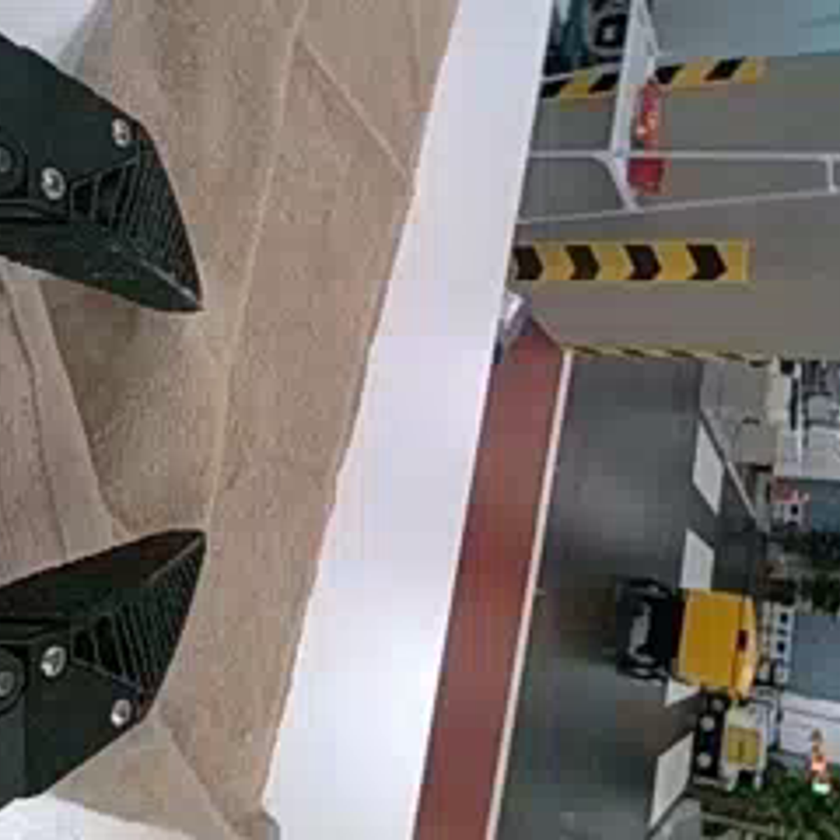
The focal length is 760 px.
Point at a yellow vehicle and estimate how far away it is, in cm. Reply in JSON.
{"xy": [687, 628], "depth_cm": 452.6}
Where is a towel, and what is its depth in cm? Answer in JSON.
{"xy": [120, 421], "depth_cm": 27.5}
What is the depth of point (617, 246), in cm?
231.5
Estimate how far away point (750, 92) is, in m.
2.29
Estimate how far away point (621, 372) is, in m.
4.20
